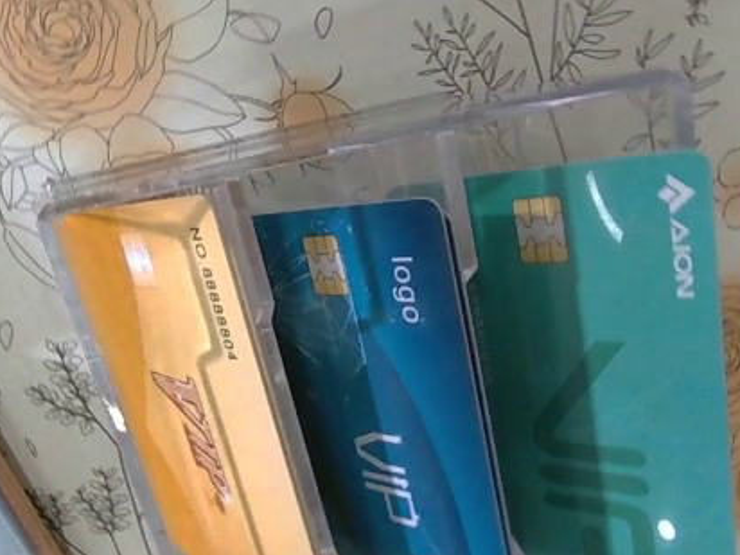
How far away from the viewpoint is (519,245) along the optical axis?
118mm

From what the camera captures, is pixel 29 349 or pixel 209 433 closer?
pixel 209 433

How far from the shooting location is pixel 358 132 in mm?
159

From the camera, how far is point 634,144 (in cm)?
16.5

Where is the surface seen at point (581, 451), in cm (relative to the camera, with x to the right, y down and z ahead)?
(3.8, 3.1, 12.4)

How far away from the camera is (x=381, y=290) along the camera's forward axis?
0.391ft

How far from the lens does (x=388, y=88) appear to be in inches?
6.21

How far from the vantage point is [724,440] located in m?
0.11

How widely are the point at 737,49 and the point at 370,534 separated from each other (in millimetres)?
135

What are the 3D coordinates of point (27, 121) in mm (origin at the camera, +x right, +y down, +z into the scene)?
(-74, -34, 154)

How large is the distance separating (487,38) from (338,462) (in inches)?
3.81

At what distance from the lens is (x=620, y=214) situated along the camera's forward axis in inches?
4.20

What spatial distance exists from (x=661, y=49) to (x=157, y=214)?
0.381 ft

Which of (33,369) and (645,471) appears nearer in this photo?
(645,471)

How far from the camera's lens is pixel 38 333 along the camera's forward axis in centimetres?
16.4

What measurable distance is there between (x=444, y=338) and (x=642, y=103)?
86 mm

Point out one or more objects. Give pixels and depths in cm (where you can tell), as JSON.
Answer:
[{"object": "teal card", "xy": [611, 385], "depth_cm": 11.6}, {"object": "blue card", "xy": [378, 419], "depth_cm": 13.0}, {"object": "orange card", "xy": [180, 419], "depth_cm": 14.6}, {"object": "clear tray", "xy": [584, 112]}]

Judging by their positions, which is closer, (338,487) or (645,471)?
(645,471)
